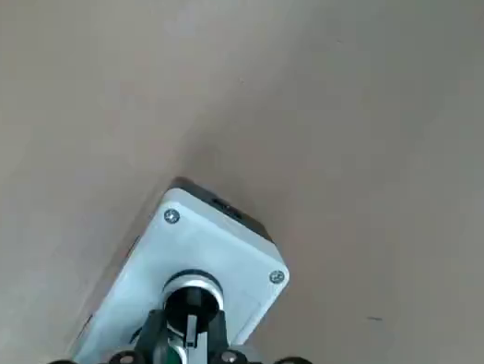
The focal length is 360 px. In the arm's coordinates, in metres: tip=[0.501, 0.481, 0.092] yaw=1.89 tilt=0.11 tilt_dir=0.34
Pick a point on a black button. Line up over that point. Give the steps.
Black button: pixel (187, 292)
Going straight down, the gripper lands at: (190, 325)
Gap right in the picture ≈ -0.002 m
Gap up in the picture ≈ 0.013 m
Picture right, in the arm's axes = (cos(yaw), sin(yaw)) = (cos(1.89), sin(1.89)) = (-0.314, 0.949)
Picture up, in the arm's axes = (-sin(yaw), cos(yaw)) = (-0.949, -0.314)
Move = gap right × picture right + gap up × picture up = -0.002 × (-0.314, 0.949) + 0.013 × (-0.949, -0.314) = (-0.012, -0.006) m
Target = tip + move = (0.501, 0.481) + (-0.012, -0.006) = (0.489, 0.475) m
Length of the move = √((-0.012)² + (-0.006)²) = 0.013 m
Lined up to begin with (within 0.02 m)? 0.013 < 0.02, so yes
